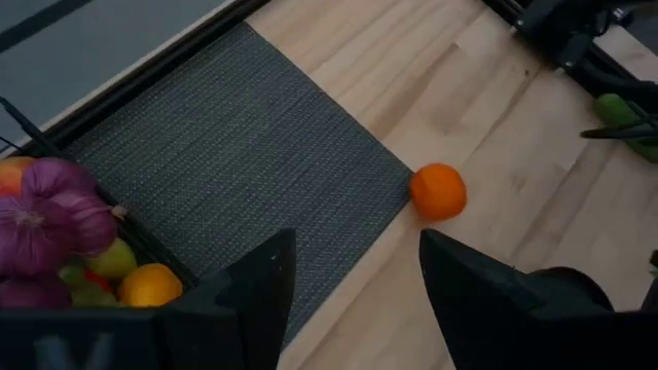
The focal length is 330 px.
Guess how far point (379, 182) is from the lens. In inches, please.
It's about 18.4 inches away.

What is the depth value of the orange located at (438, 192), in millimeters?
It's about 410 millimeters away.

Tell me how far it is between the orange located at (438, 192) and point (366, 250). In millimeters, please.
Roughly 118 millimeters.

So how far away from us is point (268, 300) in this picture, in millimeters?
Looks like 74 millimeters.

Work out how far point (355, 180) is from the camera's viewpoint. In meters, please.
Approximately 0.461 meters.

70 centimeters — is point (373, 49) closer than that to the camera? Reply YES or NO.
YES.

